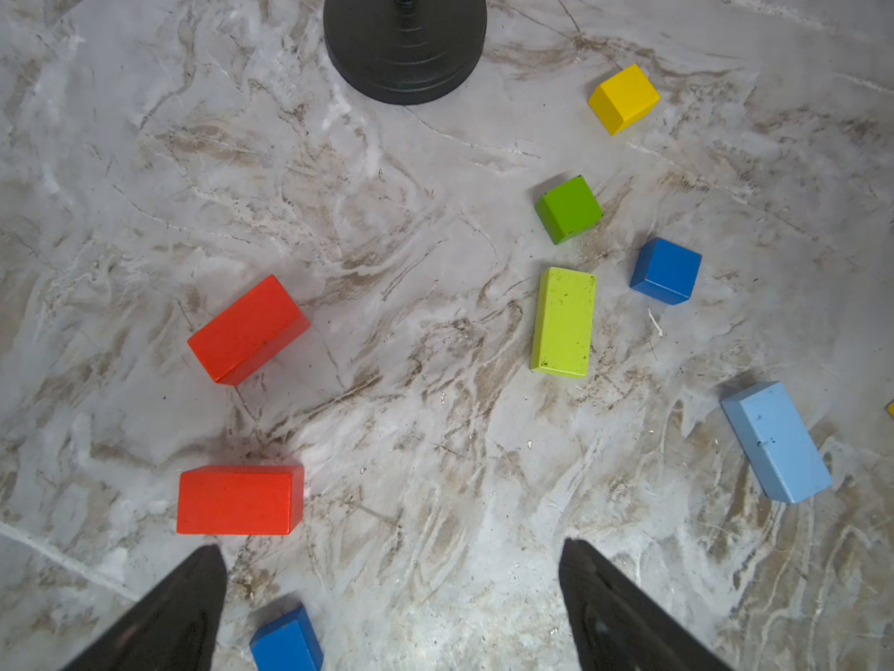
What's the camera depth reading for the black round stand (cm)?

25.3

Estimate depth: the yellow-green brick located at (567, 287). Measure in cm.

23.3

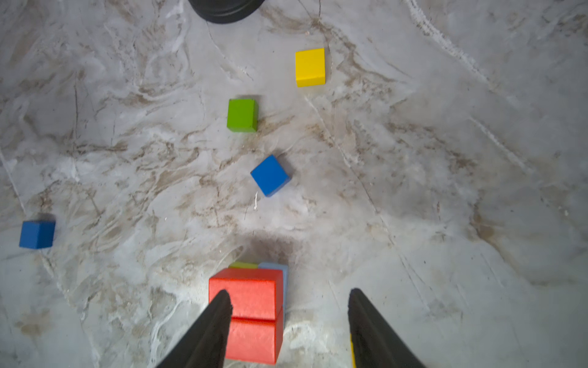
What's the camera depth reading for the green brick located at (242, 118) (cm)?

21.9

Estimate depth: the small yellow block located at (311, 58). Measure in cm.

21.1

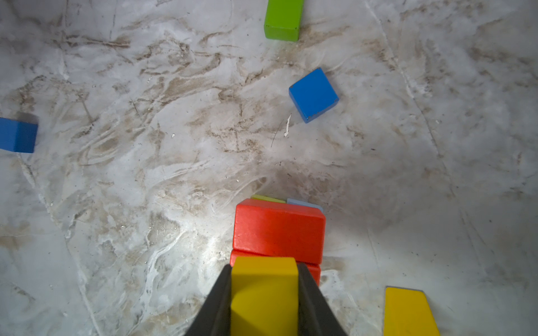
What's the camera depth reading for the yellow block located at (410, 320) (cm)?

13.9

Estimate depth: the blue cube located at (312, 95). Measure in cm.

15.2

